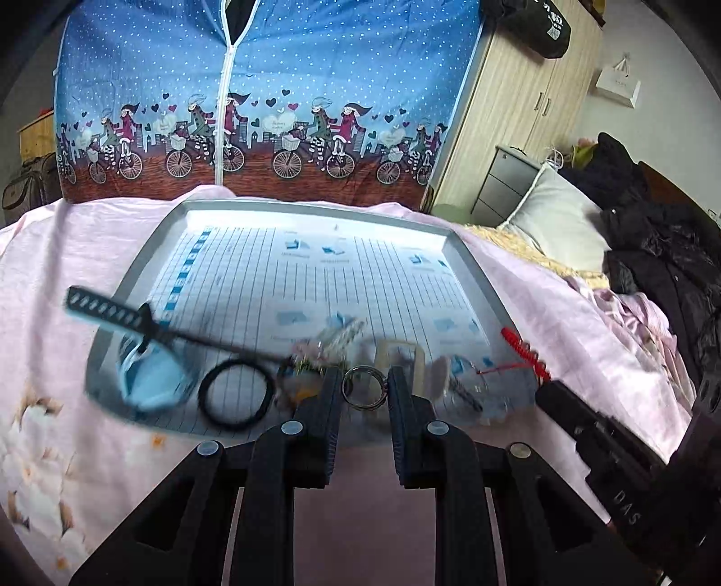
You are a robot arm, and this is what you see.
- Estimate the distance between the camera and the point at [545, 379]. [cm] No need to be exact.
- Around 14 cm.
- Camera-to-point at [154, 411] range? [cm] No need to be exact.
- Around 14 cm.
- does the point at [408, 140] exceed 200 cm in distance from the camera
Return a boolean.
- False
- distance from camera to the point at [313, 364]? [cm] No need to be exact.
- Around 19 cm.
